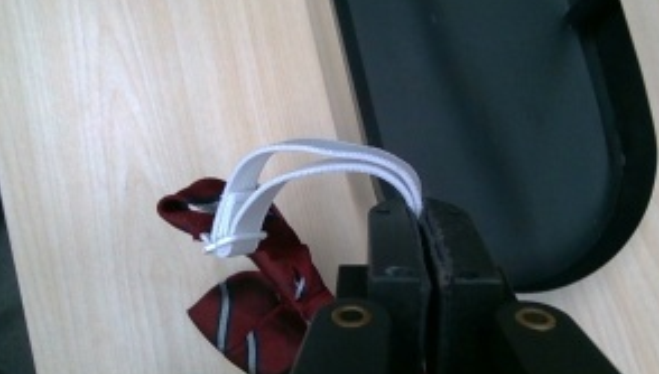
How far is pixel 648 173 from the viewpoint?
254 millimetres

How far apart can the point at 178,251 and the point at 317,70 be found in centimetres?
12.8

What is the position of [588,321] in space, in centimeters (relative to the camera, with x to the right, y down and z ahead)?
(15.0, 7.8, 26.8)

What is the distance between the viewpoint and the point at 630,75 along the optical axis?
0.857 feet

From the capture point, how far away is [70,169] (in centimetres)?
27.5

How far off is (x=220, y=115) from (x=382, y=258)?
0.218 meters

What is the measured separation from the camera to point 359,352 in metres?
0.062

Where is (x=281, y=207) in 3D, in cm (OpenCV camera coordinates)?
(-2.6, 1.1, 27.4)

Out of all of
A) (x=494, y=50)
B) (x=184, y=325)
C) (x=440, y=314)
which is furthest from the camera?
(x=494, y=50)

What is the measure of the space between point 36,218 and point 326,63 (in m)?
0.179

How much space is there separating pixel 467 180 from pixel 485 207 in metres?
0.019

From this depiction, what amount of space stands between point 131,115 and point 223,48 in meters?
0.064

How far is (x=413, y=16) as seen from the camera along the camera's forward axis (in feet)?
0.942

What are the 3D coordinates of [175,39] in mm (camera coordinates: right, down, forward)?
(-87, -84, 286)

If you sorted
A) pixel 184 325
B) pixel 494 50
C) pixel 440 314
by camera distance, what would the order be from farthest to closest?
pixel 494 50 > pixel 184 325 > pixel 440 314

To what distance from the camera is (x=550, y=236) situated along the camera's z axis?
0.272 metres

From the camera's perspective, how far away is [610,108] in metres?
0.280

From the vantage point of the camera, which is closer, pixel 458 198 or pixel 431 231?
pixel 431 231

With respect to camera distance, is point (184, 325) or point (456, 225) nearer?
point (456, 225)

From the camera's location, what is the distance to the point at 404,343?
0.250 feet

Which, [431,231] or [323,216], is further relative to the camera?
[323,216]

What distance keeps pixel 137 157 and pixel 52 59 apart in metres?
0.073

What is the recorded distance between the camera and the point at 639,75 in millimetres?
254
